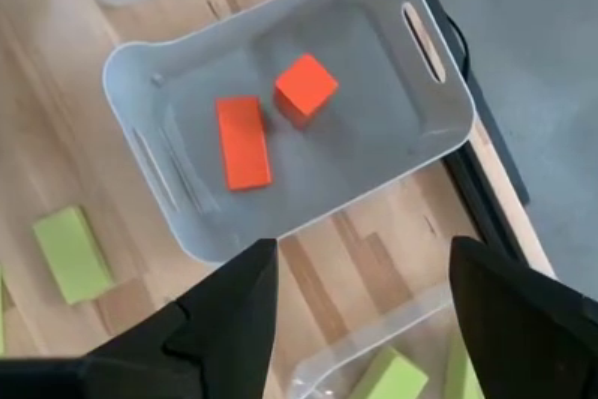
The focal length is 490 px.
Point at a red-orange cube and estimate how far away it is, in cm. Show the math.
Location: (306, 86)
Endpoints: (284, 70), (321, 107)
Apparent size = √((321 - 284)² + (107 - 70)²) = 52 px
True size ≈ 3.3 cm
Distance from the camera = focal length · true size / apparent size = 490 · 3.3 / 52 = 31.1 cm
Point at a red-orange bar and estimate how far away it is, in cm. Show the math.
Location: (243, 141)
Endpoints: (237, 98), (249, 187)
Apparent size = √((249 - 237)² + (187 - 98)²) = 90 px
True size ≈ 6.2 cm
Distance from the camera = focal length · true size / apparent size = 490 · 6.2 / 90 = 33.8 cm
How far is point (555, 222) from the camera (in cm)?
132.8
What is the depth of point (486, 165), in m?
0.38
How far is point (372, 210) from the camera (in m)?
0.38
